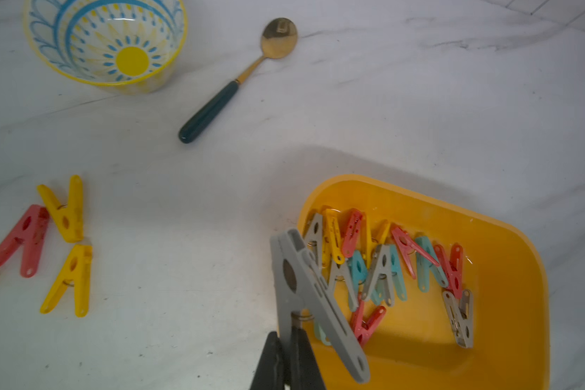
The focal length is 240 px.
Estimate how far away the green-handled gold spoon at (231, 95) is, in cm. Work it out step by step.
True size: about 16.6 cm
Opposite edges: (197, 137), (292, 22)
Size in the image = sqrt((292 - 197)^2 + (137 - 22)^2) = 149 px
Distance from the camera = focal length * true size / size in the image = 240 * 16.6 / 149 = 26.7 cm
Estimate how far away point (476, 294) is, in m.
0.263
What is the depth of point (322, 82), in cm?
28.2
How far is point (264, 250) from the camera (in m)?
0.237
